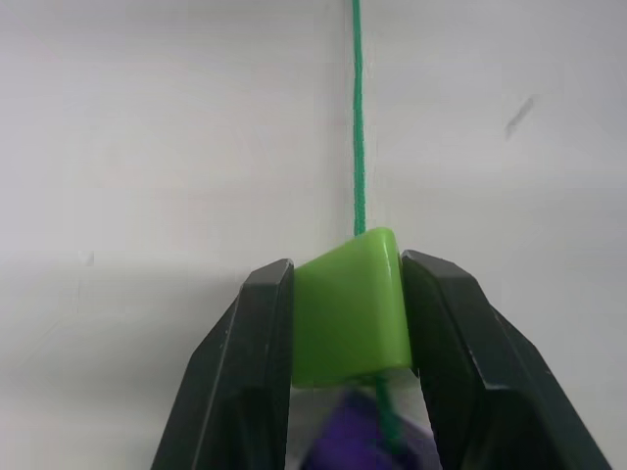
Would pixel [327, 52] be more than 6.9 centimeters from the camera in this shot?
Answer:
Yes
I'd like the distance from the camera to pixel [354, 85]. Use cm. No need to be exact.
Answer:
Roughly 12 centimeters from the viewpoint.
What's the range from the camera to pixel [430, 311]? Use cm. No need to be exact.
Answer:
Its depth is about 7 centimeters.
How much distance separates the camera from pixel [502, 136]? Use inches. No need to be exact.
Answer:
It's roughly 5 inches from the lens.
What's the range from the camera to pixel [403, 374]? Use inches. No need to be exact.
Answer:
The camera is 3 inches from pixel [403, 374].
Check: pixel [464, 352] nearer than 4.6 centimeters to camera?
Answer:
No
